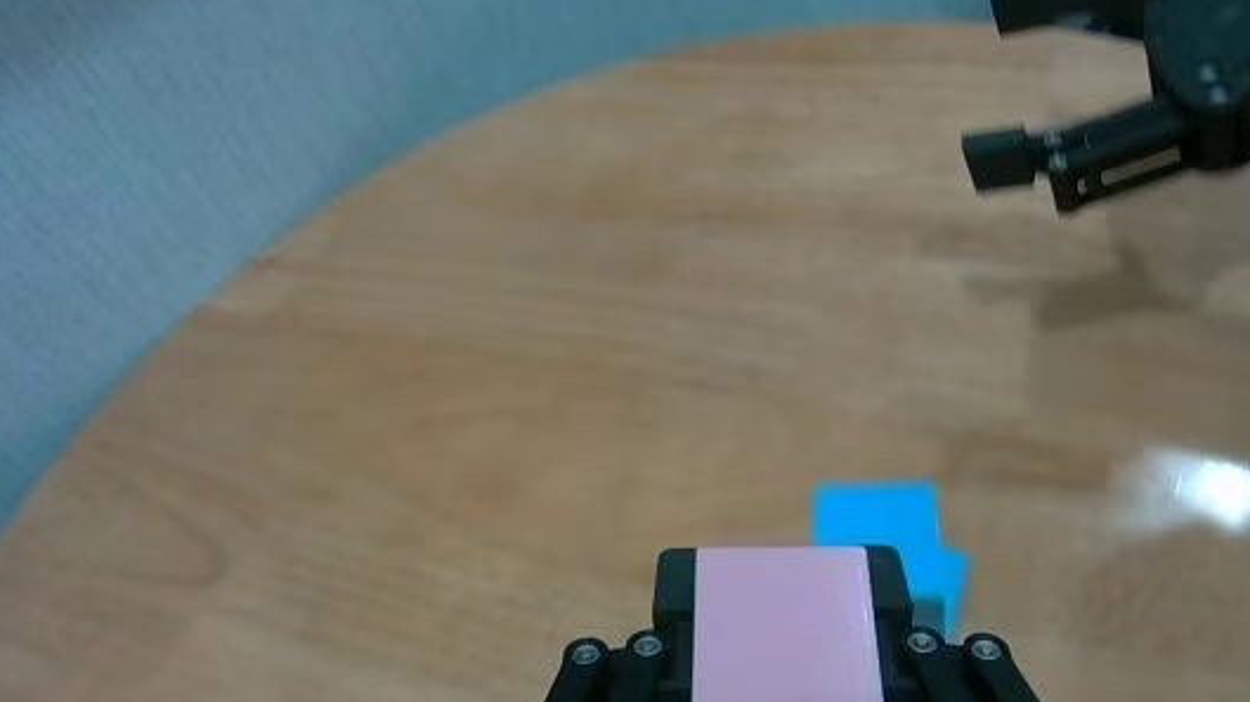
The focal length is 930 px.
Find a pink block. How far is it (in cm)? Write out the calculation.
Pixel: (783, 648)
Edge pixels: (693, 651), (875, 647)
Apparent span = sqrt((875 - 693)^2 + (651 - 647)^2) = 182 px
Real span: about 2.8 cm
Depth = focal length * real span / apparent span = 930 * 2.8 / 182 = 14.3 cm
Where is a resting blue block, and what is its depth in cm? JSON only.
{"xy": [894, 514], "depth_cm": 22.4}
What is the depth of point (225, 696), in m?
0.293
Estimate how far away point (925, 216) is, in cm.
37.0
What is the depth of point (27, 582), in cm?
33.9
